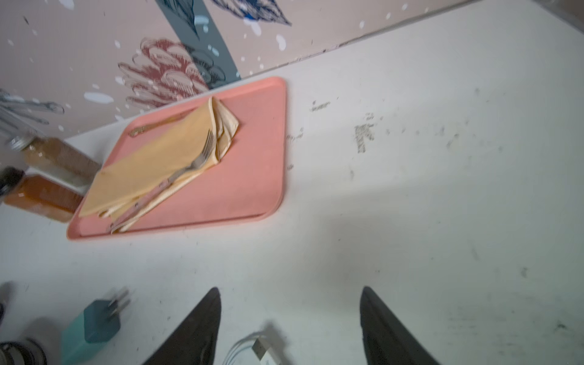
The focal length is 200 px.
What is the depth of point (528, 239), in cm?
17.3
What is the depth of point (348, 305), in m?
0.19
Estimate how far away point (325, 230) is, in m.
0.23
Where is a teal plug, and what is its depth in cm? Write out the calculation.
Position in the image: (94, 327)
Endpoints: (80, 314), (107, 341)
Span in pixels = √((107 - 80)² + (341 - 314)²) = 38 px
Physical span ≈ 4.4 cm
Distance = focal length × physical span / span in pixels = 200 × 4.4 / 38 = 23.2 cm
